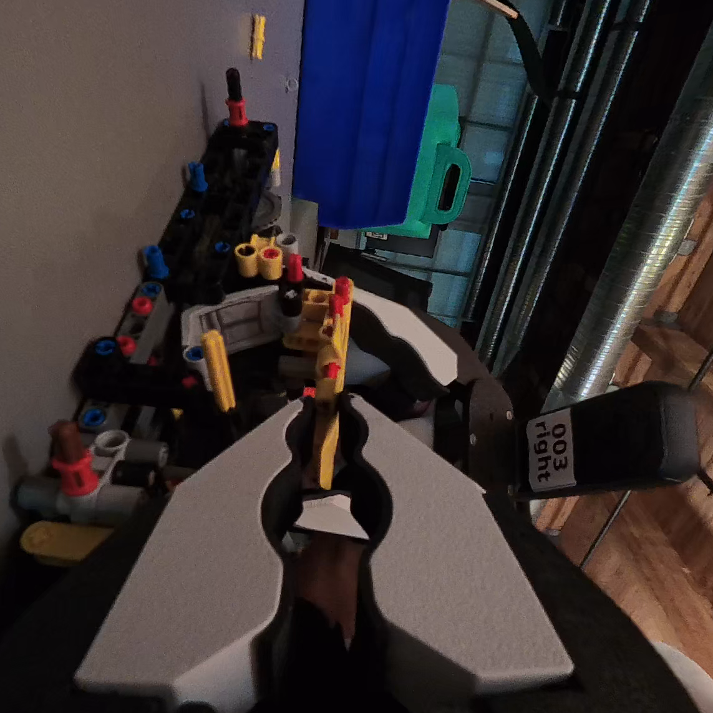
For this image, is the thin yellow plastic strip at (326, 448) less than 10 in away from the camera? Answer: yes
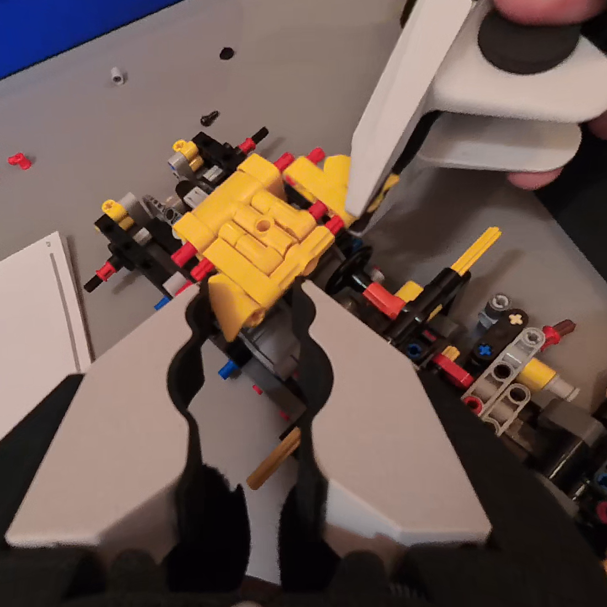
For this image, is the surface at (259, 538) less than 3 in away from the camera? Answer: no
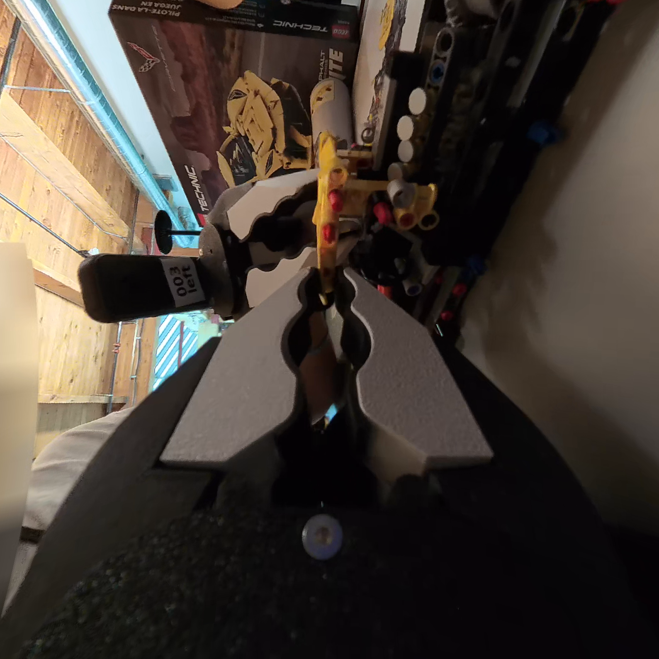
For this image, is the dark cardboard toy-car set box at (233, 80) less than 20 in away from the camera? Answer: yes
